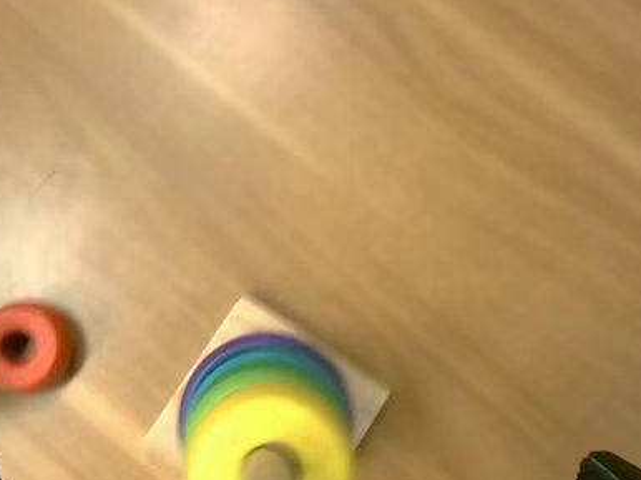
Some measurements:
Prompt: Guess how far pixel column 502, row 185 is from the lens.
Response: About 13 in

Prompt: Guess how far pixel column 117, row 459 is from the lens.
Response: About 12 in

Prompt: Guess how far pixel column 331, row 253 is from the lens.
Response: About 13 in

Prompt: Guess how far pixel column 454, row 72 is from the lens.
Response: About 14 in

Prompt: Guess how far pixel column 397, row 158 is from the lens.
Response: About 13 in

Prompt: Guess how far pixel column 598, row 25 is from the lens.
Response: About 14 in

